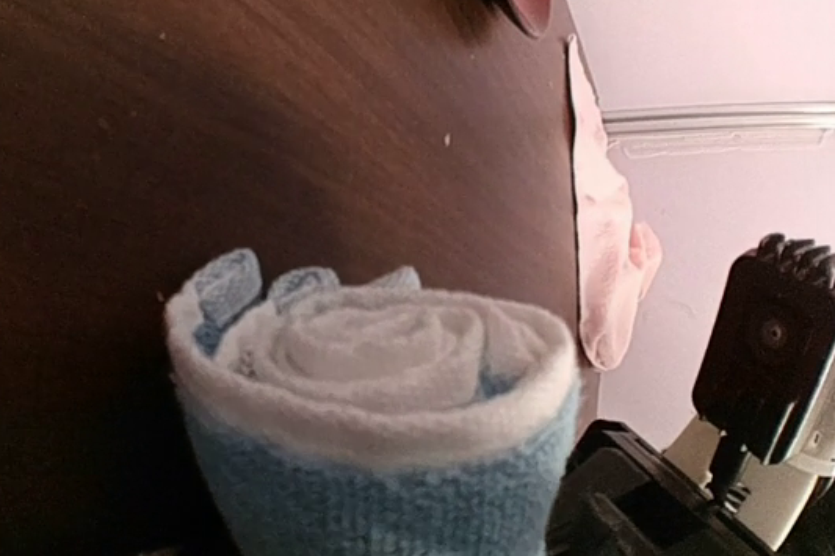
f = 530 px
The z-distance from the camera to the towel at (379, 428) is two inches.
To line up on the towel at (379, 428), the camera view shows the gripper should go up.
